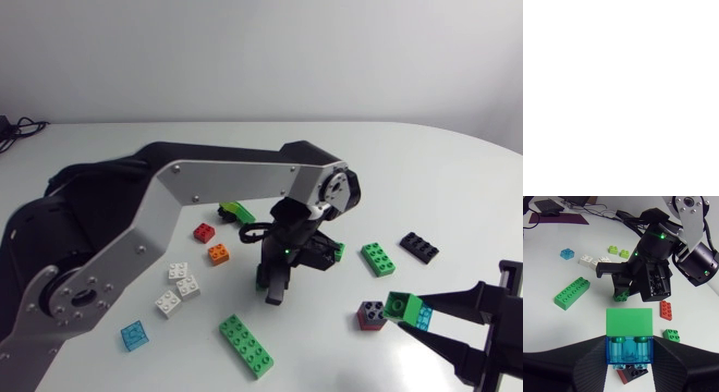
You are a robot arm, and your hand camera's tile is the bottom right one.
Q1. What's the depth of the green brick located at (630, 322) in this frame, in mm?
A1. 96 millimeters

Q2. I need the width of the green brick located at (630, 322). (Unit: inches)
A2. 0.8 inches

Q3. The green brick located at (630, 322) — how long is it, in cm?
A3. 3.2 centimeters

